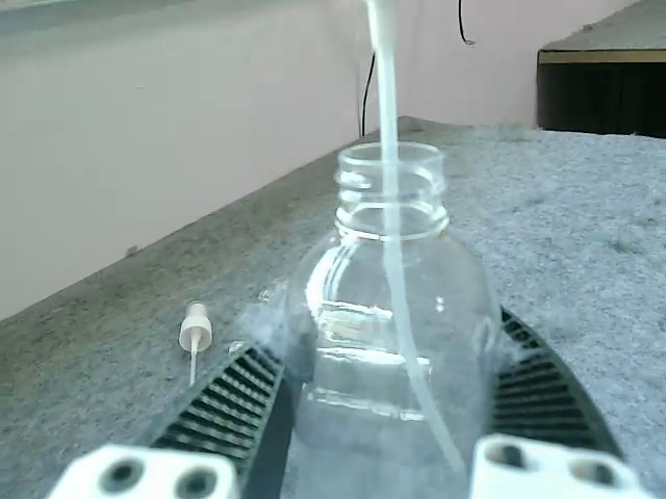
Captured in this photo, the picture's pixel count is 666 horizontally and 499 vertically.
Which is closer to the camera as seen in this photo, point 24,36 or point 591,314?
point 591,314

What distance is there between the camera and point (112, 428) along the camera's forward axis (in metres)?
0.29

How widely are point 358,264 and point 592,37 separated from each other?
129.3 centimetres

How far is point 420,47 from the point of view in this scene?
0.77 m

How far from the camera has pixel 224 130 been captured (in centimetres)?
54.1

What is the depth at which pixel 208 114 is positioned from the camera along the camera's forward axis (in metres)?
0.52

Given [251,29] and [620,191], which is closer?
[620,191]

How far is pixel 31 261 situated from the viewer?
0.43 metres

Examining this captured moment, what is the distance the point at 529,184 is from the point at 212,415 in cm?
46.6

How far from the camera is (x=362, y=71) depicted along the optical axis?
686 mm

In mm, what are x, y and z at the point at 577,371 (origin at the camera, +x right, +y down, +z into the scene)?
(140, 70, 271)

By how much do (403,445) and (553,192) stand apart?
1.395ft

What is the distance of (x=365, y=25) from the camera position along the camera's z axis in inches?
26.31

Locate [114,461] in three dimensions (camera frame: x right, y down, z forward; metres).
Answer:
(-0.035, 0.034, 0.076)

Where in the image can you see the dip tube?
(385,125)

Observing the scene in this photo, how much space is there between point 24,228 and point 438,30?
679 millimetres

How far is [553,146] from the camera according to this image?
565mm

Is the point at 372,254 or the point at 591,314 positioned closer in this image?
the point at 372,254
